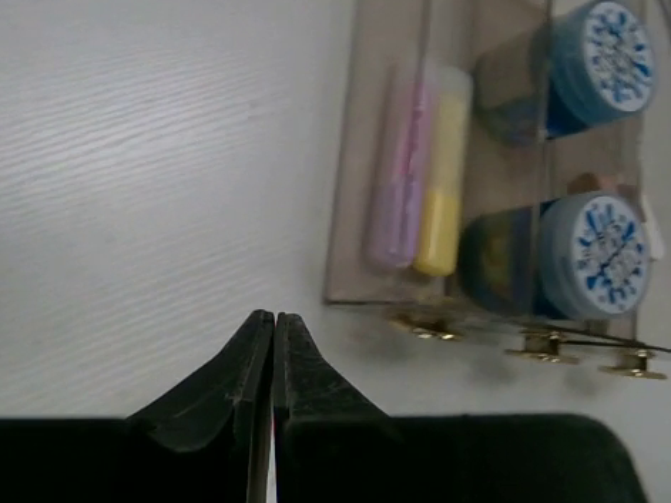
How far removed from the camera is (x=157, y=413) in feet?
0.256

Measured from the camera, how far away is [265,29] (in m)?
0.276

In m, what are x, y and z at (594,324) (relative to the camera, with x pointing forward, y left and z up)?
(0.288, -0.130, -0.037)

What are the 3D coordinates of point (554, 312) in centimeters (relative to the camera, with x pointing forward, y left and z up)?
(28.1, -10.8, -3.0)

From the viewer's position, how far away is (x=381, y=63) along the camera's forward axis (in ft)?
1.011

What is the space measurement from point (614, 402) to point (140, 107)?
0.352 meters

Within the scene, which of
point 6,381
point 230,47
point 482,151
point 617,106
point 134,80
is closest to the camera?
point 6,381

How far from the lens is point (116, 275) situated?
8.92 inches

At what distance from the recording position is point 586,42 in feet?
0.933

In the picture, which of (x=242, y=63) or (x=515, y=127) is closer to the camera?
(x=242, y=63)

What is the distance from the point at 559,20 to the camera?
30.0 centimetres

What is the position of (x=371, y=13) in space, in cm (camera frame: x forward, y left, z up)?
(30.9, -1.9, 13.0)

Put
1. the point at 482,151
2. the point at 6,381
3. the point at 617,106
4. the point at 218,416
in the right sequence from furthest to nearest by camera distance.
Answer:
the point at 482,151 > the point at 617,106 > the point at 6,381 > the point at 218,416

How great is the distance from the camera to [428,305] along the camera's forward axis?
0.794ft

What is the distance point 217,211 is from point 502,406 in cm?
20.3

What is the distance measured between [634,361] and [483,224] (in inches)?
4.86

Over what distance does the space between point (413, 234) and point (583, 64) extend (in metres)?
0.118

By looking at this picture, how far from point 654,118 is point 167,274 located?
1.272 feet

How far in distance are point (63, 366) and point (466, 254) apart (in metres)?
0.212

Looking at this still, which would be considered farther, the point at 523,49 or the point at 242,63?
the point at 523,49

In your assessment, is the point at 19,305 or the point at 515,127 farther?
the point at 515,127

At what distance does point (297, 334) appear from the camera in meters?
0.121

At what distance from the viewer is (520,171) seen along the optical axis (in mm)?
288
